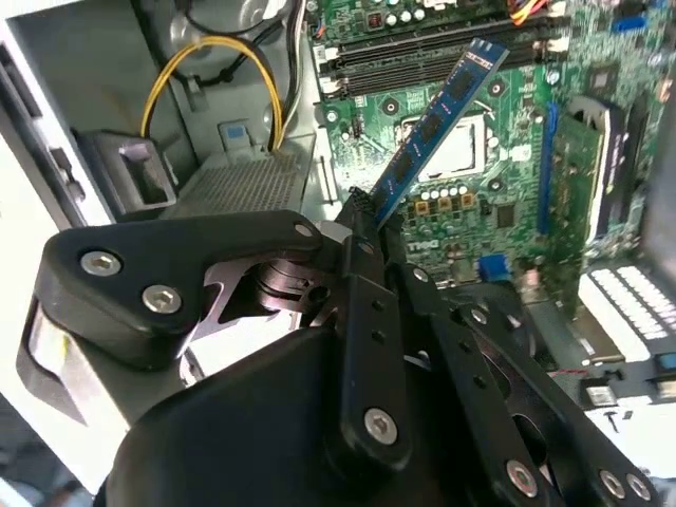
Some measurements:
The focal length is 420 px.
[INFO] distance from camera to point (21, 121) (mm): 160
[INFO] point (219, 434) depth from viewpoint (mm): 58
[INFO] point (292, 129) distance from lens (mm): 323
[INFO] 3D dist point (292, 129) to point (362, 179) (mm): 67
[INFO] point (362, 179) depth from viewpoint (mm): 332
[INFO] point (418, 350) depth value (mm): 99
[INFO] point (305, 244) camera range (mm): 109
